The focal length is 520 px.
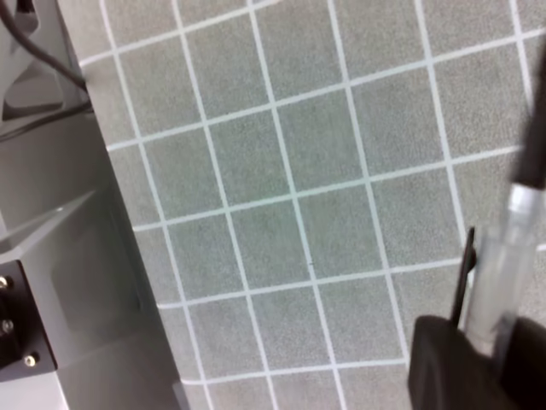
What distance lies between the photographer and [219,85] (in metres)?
0.273

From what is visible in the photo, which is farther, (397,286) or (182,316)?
(182,316)

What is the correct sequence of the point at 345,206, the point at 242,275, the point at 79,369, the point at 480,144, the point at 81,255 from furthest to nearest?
the point at 79,369 → the point at 81,255 → the point at 242,275 → the point at 345,206 → the point at 480,144

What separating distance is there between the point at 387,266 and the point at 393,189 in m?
0.040

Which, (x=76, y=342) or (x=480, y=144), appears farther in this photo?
(x=76, y=342)

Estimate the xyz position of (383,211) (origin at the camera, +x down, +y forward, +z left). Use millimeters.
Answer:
(-4, 263, -61)

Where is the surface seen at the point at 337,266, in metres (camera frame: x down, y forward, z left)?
(0.025, 0.275, -0.039)

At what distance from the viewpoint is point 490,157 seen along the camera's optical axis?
24.5 centimetres

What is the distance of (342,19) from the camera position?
0.818 feet

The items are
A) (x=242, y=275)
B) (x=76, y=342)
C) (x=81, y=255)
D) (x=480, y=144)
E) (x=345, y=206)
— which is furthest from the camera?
(x=81, y=255)

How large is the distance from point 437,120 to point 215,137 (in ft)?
0.371

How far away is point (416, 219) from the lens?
25.9 cm

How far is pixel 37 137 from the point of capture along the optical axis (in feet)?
1.570

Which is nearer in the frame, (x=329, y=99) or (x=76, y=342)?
(x=329, y=99)

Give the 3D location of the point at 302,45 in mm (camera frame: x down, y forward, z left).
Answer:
(-86, 257, -19)

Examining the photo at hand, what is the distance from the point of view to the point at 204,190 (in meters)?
0.288

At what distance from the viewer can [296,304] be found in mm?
286

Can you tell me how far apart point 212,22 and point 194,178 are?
8.2 cm

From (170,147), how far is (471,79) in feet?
0.514

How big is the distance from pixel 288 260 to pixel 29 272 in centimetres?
17.6

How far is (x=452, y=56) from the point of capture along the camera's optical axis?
0.788 feet

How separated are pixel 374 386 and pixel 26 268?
228mm

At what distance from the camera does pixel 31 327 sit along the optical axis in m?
0.336
